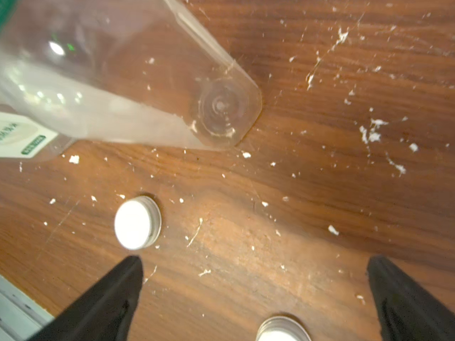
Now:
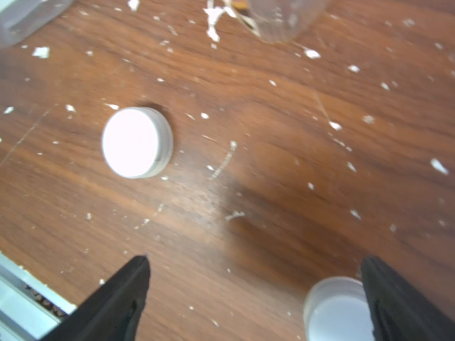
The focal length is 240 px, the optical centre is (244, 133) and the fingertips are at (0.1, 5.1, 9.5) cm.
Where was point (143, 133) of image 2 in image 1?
[140, 217]
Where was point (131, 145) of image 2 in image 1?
[133, 226]
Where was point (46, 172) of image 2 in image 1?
[78, 246]
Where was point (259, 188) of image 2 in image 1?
[219, 251]
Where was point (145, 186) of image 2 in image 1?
[144, 253]
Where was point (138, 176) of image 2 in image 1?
[139, 247]
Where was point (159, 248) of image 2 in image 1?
[155, 300]
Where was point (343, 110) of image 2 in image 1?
[269, 193]
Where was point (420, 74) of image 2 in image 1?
[314, 167]
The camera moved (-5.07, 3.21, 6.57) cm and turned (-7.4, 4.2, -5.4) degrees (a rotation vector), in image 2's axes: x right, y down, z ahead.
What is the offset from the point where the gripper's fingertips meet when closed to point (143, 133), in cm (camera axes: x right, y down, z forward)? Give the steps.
In image 1: (140, 217)
Lens distortion: small, but non-square pixels can throw off triangulation
Depth ≈ 14.0 cm
Right of the camera = (x - centre x) × depth / focal length = (143 - 244) × 14.0 / 240 = -5.9 cm
Down from the camera = (y - centre y) × depth / focal length = (133 - 133) × 14.0 / 240 = 0.0 cm
Offset = (right, down, depth) - fingertips = (-5.9, 0.0, 14.0) - (0.1, 5.1, 9.5) = (-6.0, -5.1, 4.5) cm
Would closing now pinch that exact spot? no
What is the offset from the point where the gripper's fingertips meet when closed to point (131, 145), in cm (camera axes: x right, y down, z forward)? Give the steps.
In image 1: (133, 226)
Lens distortion: small, but non-square pixels can throw off triangulation
Depth ≈ 14.1 cm
Right of the camera = (x - centre x) × depth / focal length = (131 - 244) × 14.1 / 240 = -6.6 cm
Down from the camera = (y - centre y) × depth / focal length = (145 - 133) × 14.1 / 240 = 0.7 cm
Offset = (right, down, depth) - fingertips = (-6.6, 0.7, 14.1) - (0.1, 5.1, 9.5) = (-6.7, -4.4, 4.6) cm
Would closing now pinch that exact spot? no
